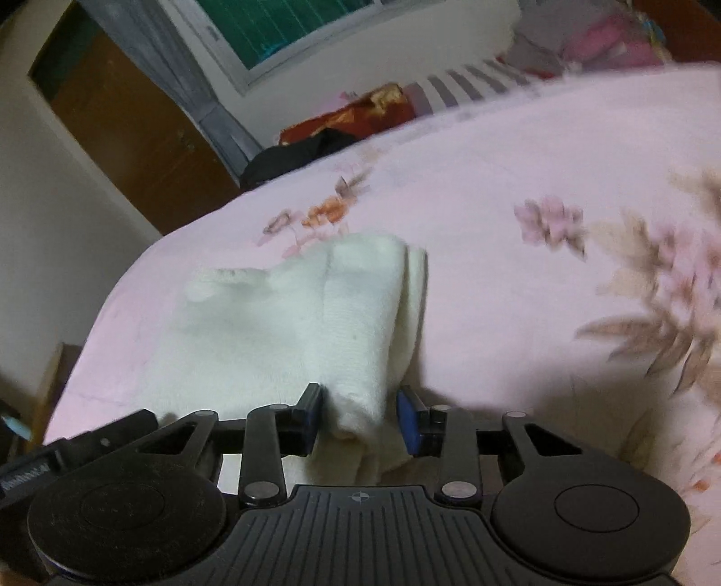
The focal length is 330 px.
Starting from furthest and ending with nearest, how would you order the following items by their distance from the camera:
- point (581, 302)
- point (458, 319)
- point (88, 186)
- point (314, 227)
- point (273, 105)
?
point (88, 186), point (273, 105), point (314, 227), point (458, 319), point (581, 302)

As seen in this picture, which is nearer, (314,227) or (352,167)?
(314,227)

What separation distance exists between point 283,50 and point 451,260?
1.829 meters

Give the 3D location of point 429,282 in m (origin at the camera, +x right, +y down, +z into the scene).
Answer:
(0.045, -0.017, 0.206)

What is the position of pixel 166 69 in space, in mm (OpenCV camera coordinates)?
(-1004, -1263, 1189)

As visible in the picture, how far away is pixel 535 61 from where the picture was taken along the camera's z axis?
940 millimetres

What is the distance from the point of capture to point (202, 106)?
1.408 metres

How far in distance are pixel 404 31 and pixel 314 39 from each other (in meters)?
0.466

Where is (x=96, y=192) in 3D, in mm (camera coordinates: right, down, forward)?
(-1957, -889, 1819)

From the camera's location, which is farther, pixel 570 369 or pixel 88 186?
pixel 88 186

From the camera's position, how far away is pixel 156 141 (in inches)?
63.91

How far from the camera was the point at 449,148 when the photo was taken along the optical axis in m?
0.290

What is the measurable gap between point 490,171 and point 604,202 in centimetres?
10.1

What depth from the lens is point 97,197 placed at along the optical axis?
1.825 meters

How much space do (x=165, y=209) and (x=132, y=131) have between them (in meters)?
0.643

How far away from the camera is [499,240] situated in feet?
0.650

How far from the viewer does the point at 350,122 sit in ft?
3.461

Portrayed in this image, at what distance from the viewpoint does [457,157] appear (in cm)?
27.5

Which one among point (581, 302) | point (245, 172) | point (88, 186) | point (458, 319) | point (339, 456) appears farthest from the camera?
point (88, 186)

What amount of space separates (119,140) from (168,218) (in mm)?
709

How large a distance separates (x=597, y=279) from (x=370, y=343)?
0.130 metres

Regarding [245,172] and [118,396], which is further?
[245,172]

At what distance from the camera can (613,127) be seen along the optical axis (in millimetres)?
205
